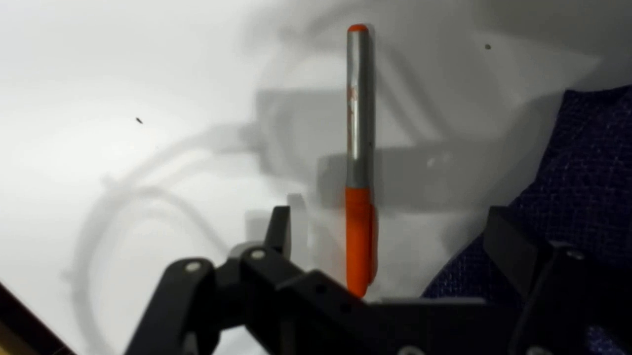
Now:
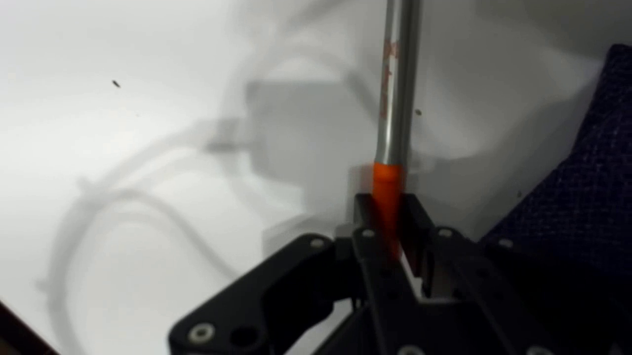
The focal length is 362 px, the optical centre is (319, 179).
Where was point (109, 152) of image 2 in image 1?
[132, 154]
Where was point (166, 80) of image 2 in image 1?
[185, 90]
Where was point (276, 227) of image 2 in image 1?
hidden
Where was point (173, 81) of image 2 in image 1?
[192, 91]
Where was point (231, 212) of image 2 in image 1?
[242, 210]
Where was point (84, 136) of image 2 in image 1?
[110, 139]
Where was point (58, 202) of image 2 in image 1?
[85, 199]
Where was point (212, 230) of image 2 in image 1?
[224, 225]
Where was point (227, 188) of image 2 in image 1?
[238, 188]
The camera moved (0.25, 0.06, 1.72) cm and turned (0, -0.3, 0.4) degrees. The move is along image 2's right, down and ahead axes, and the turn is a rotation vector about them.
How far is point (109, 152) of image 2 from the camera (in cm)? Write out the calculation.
Match in image 1: (132, 154)
Lens distortion: small
Corrected for the turn = (132, 154) rotated by (0, 0.3, -0.4) degrees = (134, 155)
Parallax in x = 134 - 109 = 25 px
Pixels from centre = 134 - 319 = -185 px
Depth = (focal length * move right - pixels from centre * move ahead) / parallax = (362 * 0.25 - (-185) * 1.72) / 25 = (90.5 - (-318.2)) / 25 = 408.7 / 25 = 16.3 cm
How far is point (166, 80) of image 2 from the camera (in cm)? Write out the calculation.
Match in image 1: (185, 90)
Lens distortion: small
Corrected for the turn = (185, 90) rotated by (0, 0.3, -0.4) degrees = (187, 91)
Parallax in x = 187 - 166 = 21 px
Pixels from centre = 187 - 319 = -132 px
Depth = (focal length * move right - pixels from centre * move ahead) / parallax = (362 * 0.25 - (-132) * 1.72) / 21 = (90.5 - (-227.04)) / 21 = 317.54 / 21 = 15.1 cm
